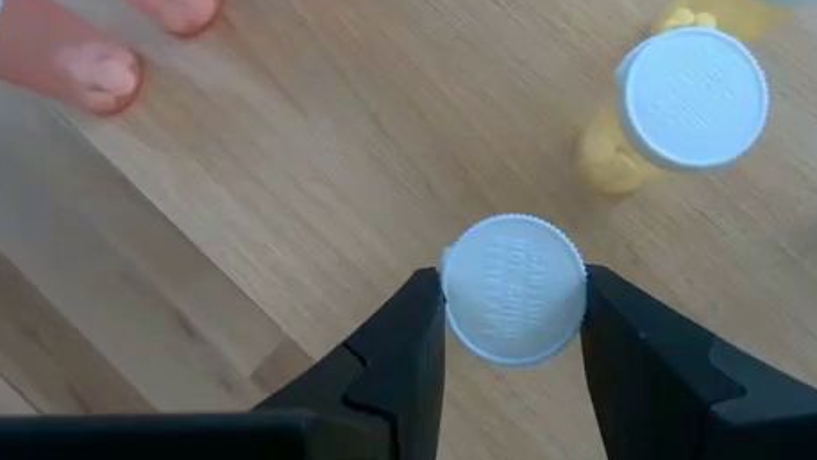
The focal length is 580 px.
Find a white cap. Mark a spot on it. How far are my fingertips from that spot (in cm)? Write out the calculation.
Where the fingertips would meet: at (519, 290), depth ≈ 10.9 cm
White cap: at (512, 262), depth ≈ 9.9 cm
Forward = object depth - fingertip depth = 9.9 - 10.9 = -1.0 cm
Right of the fingertips ≈ -0.2 cm
Down from the fingertips ≈ -0.7 cm
Straight-line distance = sqrt(forward^2 + right^2 + down^2) = sqrt((-1.0)^2 + (-0.2)^2 + (-0.7)^2) = 1.2 cm
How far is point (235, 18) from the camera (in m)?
0.173
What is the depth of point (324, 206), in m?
0.165
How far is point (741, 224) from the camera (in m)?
0.165
